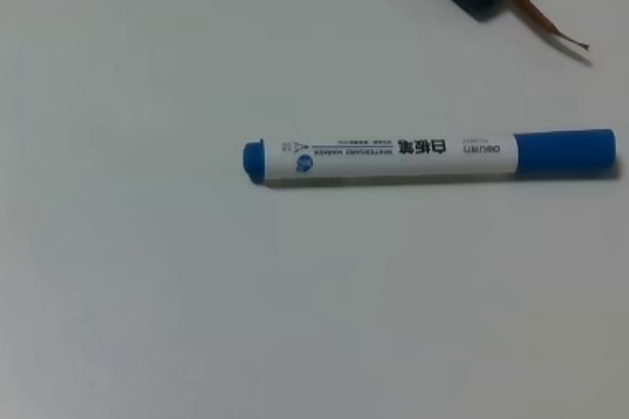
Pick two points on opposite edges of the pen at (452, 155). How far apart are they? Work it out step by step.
Physical size ~ 14.2 cm
Edge pixels: (244, 162), (614, 151)
Size in the image = sqrt((614 - 244)**2 + (162 - 151)**2) = 370 px
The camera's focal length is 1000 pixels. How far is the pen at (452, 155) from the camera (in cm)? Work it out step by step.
Depth = focal length * physical size / size in the image = 1000 * 14.2 / 370 = 38.4 cm
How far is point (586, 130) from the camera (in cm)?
39.4
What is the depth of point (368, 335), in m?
0.357
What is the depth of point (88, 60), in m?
0.424
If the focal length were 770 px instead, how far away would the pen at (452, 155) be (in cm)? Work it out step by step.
Depth = focal length * physical size / size in the image = 770 * 14.2 / 370 = 29.6 cm
